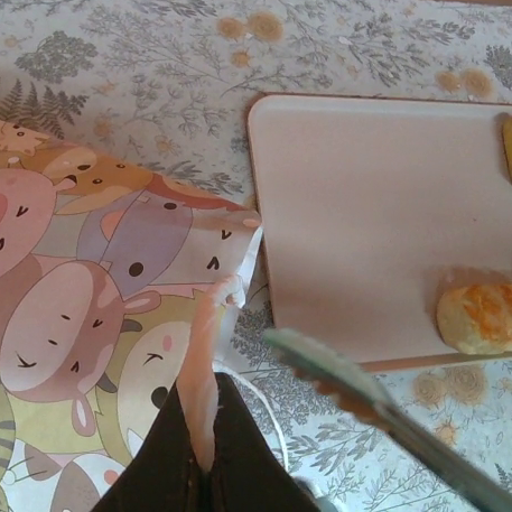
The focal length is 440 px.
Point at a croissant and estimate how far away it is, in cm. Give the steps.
Pixel: (493, 318)
Edges: (494, 285), (494, 353)
Span in pixels = 353 - 285 = 68 px
True span ≈ 5.8 cm
Distance = focal length × true span / span in pixels = 440 × 5.8 / 68 = 37.5 cm
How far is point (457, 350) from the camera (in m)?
0.383
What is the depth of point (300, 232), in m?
0.402
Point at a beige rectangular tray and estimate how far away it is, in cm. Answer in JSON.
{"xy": [391, 206], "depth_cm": 43.0}
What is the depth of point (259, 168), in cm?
41.3
